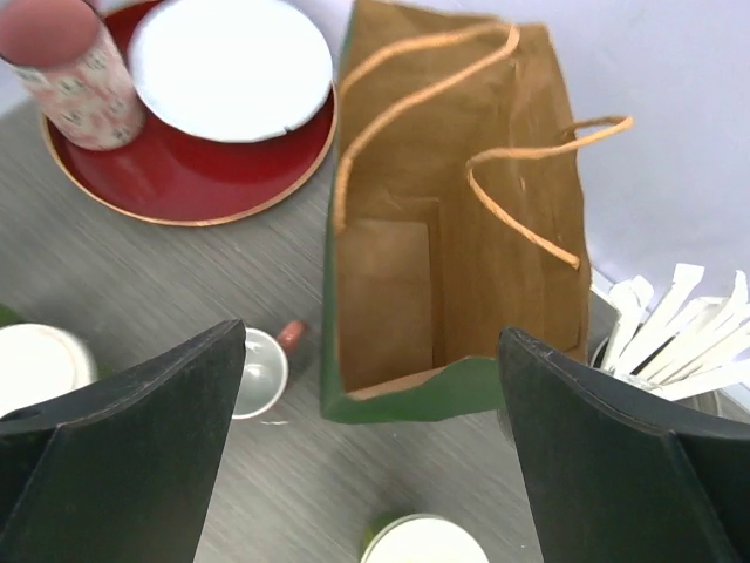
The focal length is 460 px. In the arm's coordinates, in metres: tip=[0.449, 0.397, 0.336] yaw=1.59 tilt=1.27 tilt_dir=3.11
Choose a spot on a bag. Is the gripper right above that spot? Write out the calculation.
Bag: pixel (420, 225)
Where the gripper would land: (324, 423)
Error right in the picture ~ 0.091 m
Error up in the picture ~ 0.203 m
Picture right, in the arm's axes = (cos(yaw), sin(yaw)) = (cos(1.59), sin(1.59)) = (-0.019, 1.000)
Picture up, in the arm's axes = (-sin(yaw), cos(yaw)) = (-1.000, -0.019)
Move = error right * picture right + error up * picture up = 0.091 * (-0.019, 1.000) + 0.203 * (-1.000, -0.019) = (-0.205, 0.087) m
Goal = tip + move = (0.449, 0.397) + (-0.205, 0.087) = (0.244, 0.484) m
Distance to move = sqrt((-0.205)**2 + 0.087**2) = 0.223 m
Lined up (within 0.02 m)? 0.223 >= 0.02, so no
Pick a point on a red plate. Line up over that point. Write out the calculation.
Red plate: pixel (170, 178)
Where the gripper would land: (324, 423)
Error right in the picture ~ -0.174 m
Error up in the picture ~ 0.241 m
Picture right, in the arm's axes = (cos(yaw), sin(yaw)) = (cos(1.59), sin(1.59)) = (-0.019, 1.000)
Picture up, in the arm's axes = (-sin(yaw), cos(yaw)) = (-1.000, -0.019)
Move = error right * picture right + error up * picture up = -0.174 * (-0.019, 1.000) + 0.241 * (-1.000, -0.019) = (-0.238, -0.179) m
Goal = tip + move = (0.449, 0.397) + (-0.238, -0.179) = (0.211, 0.218) m
Distance to move = sqrt((-0.238)**2 + (-0.179)**2) = 0.298 m
Lined up before moving (within 0.02 m)? 0.298 >= 0.02, so no
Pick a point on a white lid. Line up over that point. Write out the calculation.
White lid: pixel (420, 540)
Where the gripper would land: (324, 423)
Error right in the picture ~ 0.060 m
Error up in the picture ~ -0.083 m
Picture right, in the arm's axes = (cos(yaw), sin(yaw)) = (cos(1.59), sin(1.59)) = (-0.019, 1.000)
Picture up, in the arm's axes = (-sin(yaw), cos(yaw)) = (-1.000, -0.019)
Move = error right * picture right + error up * picture up = 0.060 * (-0.019, 1.000) + (-0.083) * (-1.000, -0.019) = (0.082, 0.062) m
Goal = tip + move = (0.449, 0.397) + (0.082, 0.062) = (0.531, 0.459) m
Distance to move = sqrt(0.082**2 + 0.062**2) = 0.103 m
Lined up before moving (within 0.02 m)? 0.103 >= 0.02, so no
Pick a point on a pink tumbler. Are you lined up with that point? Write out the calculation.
Pink tumbler: pixel (59, 47)
Where the gripper would land: (324, 423)
Error right in the picture ~ -0.240 m
Error up in the picture ~ 0.282 m
Picture right, in the arm's axes = (cos(yaw), sin(yaw)) = (cos(1.59), sin(1.59)) = (-0.019, 1.000)
Picture up, in the arm's axes = (-sin(yaw), cos(yaw)) = (-1.000, -0.019)
Move = error right * picture right + error up * picture up = -0.240 * (-0.019, 1.000) + 0.282 * (-1.000, -0.019) = (-0.277, -0.245) m
Goal = tip + move = (0.449, 0.397) + (-0.277, -0.245) = (0.172, 0.152) m
Distance to move = sqrt((-0.277)**2 + (-0.245)**2) = 0.370 m
Lined up (within 0.02 m)? 0.370 >= 0.02, so no
